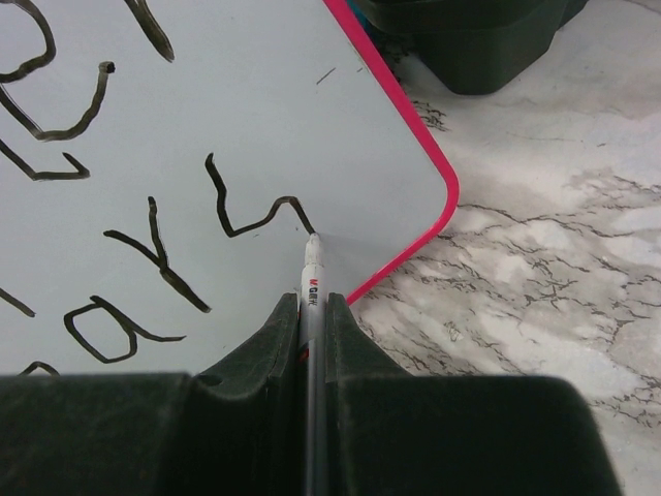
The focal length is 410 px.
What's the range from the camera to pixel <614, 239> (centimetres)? about 20.1 centimetres
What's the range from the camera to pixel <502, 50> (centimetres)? about 18.5 centimetres
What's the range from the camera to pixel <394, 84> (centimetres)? about 15.9 centimetres
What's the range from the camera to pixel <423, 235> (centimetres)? about 20.6 centimetres
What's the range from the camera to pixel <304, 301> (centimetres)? about 14.1 centimetres
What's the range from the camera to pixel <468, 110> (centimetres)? about 23.6 centimetres
